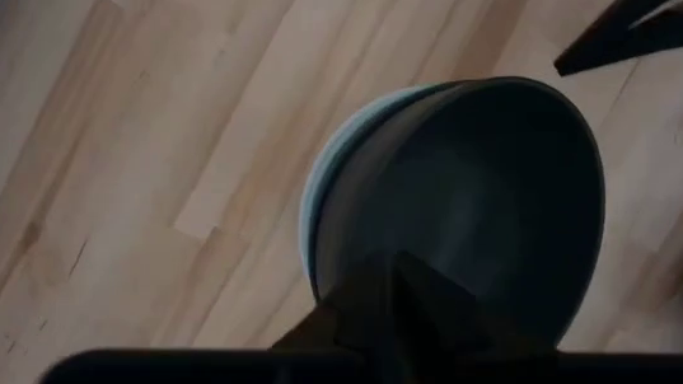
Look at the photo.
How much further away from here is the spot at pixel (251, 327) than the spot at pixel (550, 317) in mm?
Roughly 76 mm farther from the camera.

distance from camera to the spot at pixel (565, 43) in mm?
The camera is 304 mm from the spot at pixel (565, 43).

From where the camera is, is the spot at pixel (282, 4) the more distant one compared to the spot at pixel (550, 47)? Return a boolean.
False

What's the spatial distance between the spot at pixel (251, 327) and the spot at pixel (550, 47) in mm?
Roughly 293 mm.

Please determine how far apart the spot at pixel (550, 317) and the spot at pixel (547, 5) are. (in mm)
About 224 mm apart.

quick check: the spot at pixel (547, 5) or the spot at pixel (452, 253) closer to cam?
Going with the spot at pixel (452, 253).

